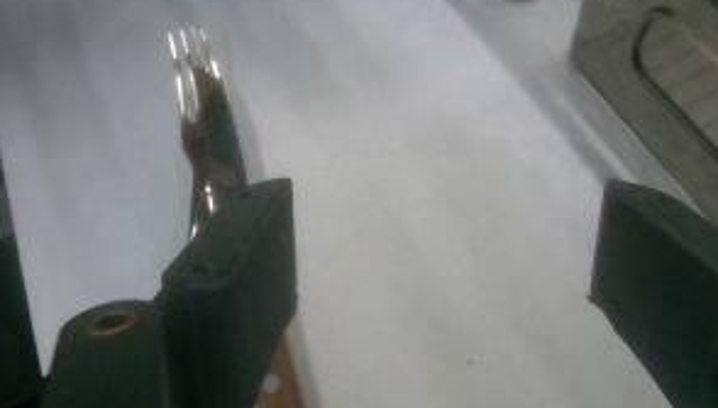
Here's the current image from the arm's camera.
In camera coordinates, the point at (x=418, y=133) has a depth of 22.0 centimeters.
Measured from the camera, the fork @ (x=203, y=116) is 23.4 centimeters away.
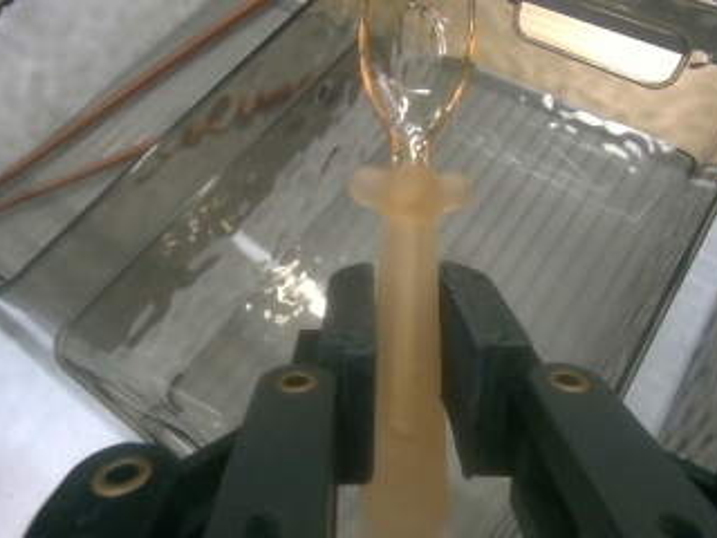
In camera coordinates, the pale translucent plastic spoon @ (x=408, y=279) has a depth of 8.6 centimeters.
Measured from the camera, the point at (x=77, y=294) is 19.7 centimeters away.
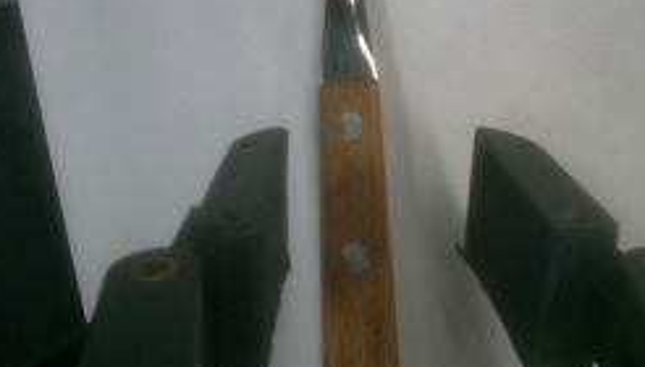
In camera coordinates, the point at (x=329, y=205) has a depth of 11.8 centimeters.
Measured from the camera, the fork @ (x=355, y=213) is 11.7 centimeters away.
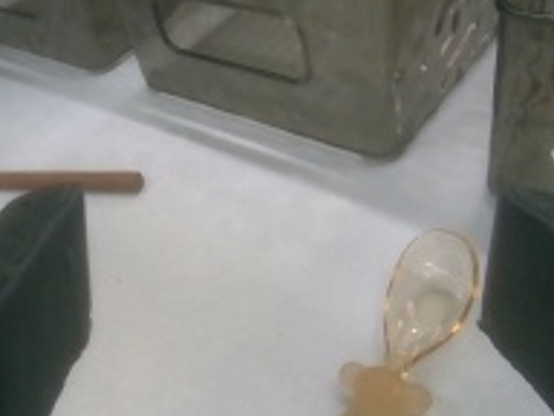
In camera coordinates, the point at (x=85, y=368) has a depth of 21.3 centimeters.
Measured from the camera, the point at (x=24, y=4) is 34.6 centimeters away.
